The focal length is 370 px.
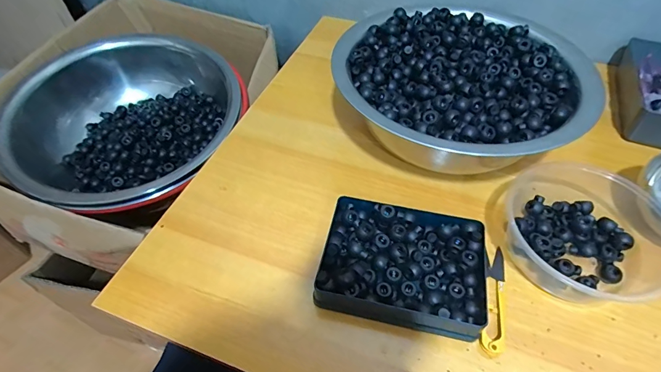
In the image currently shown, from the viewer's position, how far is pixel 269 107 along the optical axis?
0.517 metres

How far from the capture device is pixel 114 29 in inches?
27.64

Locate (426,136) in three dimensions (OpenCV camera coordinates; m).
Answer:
(0.094, -0.048, 0.359)

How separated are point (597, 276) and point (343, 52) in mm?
354

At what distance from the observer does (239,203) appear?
1.351 feet

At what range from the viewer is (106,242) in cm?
44.4

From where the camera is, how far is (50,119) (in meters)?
0.540

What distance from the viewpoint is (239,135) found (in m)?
0.481

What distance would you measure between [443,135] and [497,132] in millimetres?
56

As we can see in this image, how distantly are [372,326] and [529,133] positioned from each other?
0.243 metres

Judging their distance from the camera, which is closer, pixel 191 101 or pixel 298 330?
pixel 298 330

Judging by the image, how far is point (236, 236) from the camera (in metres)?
0.387

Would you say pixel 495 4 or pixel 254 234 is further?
pixel 495 4

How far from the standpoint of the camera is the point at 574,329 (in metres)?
0.324

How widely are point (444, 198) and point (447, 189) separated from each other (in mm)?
15

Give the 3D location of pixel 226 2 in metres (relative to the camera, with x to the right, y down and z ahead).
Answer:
(-0.208, -0.368, 0.737)

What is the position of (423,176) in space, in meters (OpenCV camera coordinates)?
(0.111, -0.011, 0.439)

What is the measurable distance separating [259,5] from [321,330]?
2.070ft

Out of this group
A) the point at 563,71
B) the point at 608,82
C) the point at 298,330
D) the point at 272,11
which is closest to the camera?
the point at 298,330

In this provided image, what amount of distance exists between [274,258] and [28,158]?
42.7 centimetres

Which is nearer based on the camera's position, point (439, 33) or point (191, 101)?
point (439, 33)

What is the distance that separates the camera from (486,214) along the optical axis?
400 millimetres

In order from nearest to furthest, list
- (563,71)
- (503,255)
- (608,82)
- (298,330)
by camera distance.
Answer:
1. (298,330)
2. (503,255)
3. (563,71)
4. (608,82)
